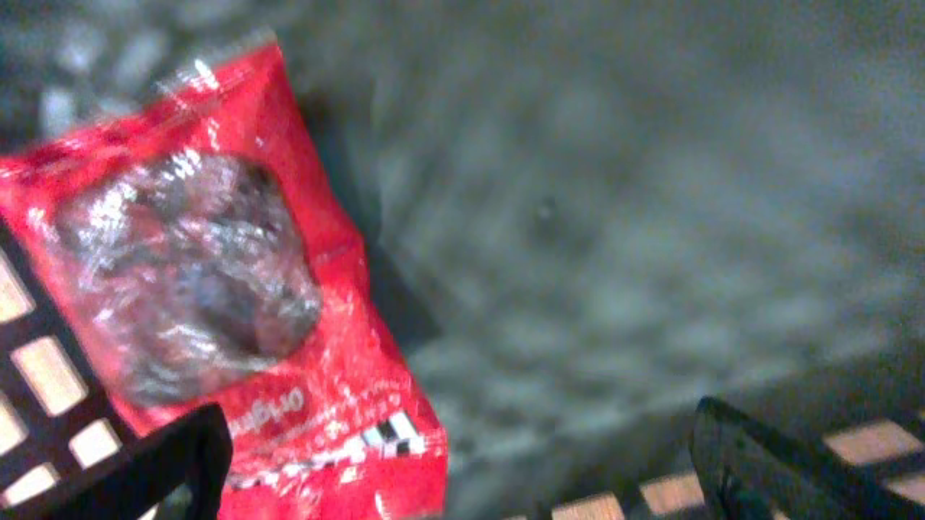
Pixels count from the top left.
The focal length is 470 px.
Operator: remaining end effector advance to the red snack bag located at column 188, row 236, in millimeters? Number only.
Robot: 61
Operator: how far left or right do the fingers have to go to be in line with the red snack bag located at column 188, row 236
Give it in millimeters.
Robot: 84 to the left
